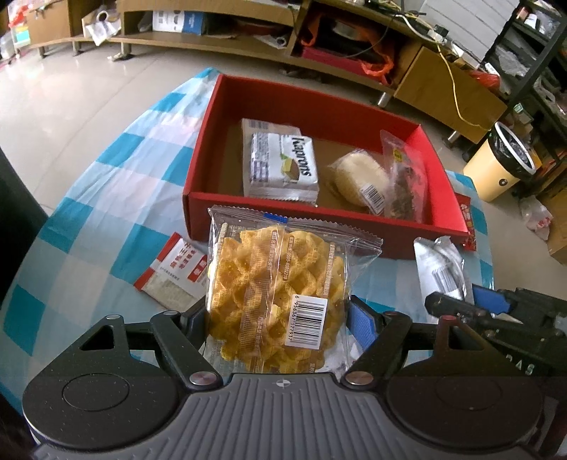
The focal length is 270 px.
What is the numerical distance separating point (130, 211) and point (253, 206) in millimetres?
140

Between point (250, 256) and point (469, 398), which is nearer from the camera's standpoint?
point (469, 398)

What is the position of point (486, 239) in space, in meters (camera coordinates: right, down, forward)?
(0.350, -0.001, 0.360)

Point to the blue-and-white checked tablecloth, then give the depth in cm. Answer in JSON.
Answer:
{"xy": [89, 219], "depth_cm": 21.8}

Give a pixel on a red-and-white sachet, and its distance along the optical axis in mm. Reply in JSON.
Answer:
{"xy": [174, 272], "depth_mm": 215}

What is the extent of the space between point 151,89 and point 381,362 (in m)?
1.000

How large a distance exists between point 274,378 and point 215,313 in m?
0.064

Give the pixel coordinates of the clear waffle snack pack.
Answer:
(280, 294)

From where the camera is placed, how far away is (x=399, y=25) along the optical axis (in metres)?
0.592

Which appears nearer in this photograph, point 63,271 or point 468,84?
point 63,271

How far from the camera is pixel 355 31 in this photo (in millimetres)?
709

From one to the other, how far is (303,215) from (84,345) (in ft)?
0.545

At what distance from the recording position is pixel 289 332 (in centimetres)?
11.9

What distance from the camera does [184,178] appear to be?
0.873ft

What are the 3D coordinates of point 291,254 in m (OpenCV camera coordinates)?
(0.004, 0.007, 0.128)

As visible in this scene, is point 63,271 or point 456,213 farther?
point 456,213

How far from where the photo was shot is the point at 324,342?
0.398ft

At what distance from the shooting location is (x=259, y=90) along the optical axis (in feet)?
0.933

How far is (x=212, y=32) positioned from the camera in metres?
0.769

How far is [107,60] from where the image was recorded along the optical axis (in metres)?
0.789
